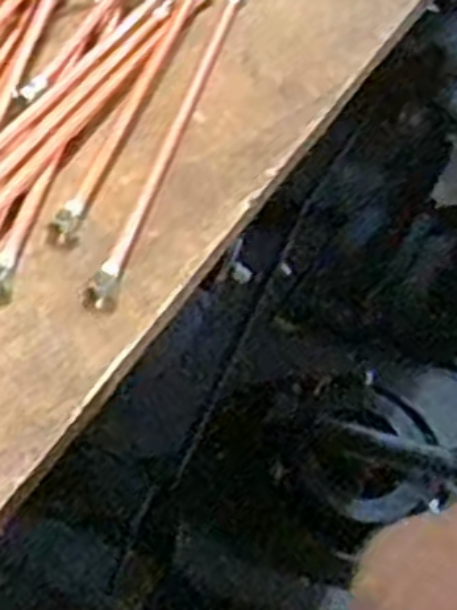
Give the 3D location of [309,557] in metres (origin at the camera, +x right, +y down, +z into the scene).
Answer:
(0.071, 0.220, 0.941)

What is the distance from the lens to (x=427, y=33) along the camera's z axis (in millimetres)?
1060

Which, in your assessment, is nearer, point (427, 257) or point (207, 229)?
point (207, 229)

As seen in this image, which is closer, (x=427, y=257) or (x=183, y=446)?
(x=183, y=446)

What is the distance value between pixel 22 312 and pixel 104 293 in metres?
0.04

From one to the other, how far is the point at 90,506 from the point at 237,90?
1.457 feet

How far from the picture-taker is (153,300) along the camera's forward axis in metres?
0.47

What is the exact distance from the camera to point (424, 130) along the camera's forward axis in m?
1.16

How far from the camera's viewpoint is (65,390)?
0.42 metres

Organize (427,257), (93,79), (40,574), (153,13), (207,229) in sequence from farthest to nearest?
(427,257)
(40,574)
(153,13)
(93,79)
(207,229)

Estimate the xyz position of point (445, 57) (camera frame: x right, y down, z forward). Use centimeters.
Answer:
(23.7, -27.0, 108.2)

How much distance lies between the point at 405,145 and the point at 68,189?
0.74m

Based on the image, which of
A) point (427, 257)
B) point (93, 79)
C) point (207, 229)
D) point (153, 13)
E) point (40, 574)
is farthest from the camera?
point (427, 257)

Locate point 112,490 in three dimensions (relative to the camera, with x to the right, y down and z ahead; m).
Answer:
(-0.101, 0.159, 0.897)

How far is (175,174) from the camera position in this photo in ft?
1.75

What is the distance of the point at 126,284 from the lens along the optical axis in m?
0.47

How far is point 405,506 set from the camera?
0.96m

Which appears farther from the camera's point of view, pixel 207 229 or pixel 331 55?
pixel 331 55

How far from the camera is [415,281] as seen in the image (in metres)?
1.26

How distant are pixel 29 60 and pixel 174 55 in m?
0.09

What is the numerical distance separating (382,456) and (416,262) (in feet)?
1.14

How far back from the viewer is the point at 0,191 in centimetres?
48.6

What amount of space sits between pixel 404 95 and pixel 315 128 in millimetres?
570
